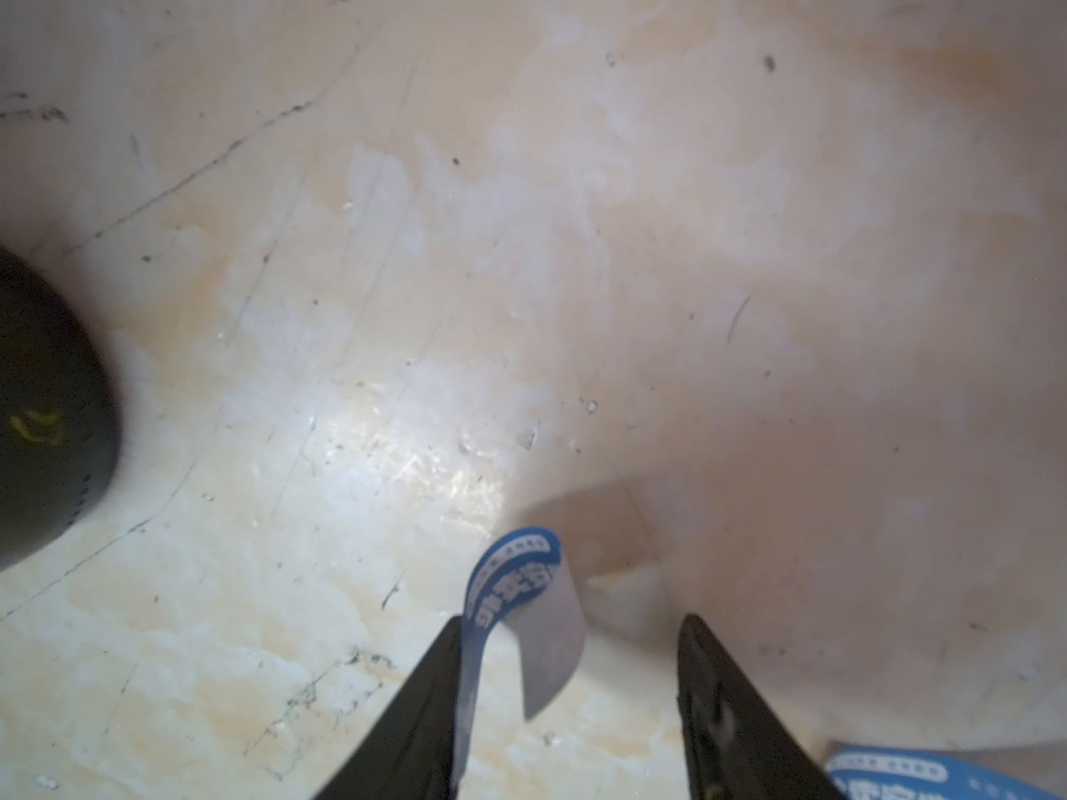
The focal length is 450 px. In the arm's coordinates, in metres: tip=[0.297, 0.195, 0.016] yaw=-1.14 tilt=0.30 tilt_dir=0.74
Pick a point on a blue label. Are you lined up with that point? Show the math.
Blue label: at (520, 601)
Where the gripper would land: (571, 643)
Error right in the image: about -0.009 m
Error up in the image: about 0.011 m
Image right, in the arm's axes = (cos(yaw), sin(yaw)) = (cos(-1.14), sin(-1.14)) = (0.418, -0.909)
Image up, in the arm's axes = (-sin(yaw), cos(yaw)) = (0.909, 0.418)
Move = error right * image right + error up * image up = -0.009 * (0.418, -0.909) + 0.011 * (0.909, 0.418) = (0.006, 0.013) m
New position = tip + move = (0.297, 0.195) + (0.006, 0.013) = (0.303, 0.208) m
Length of the move = sqrt(0.006^2 + 0.013^2) = 0.014 m
Lined up (within 0.02 m)? 0.014 < 0.02, so yes
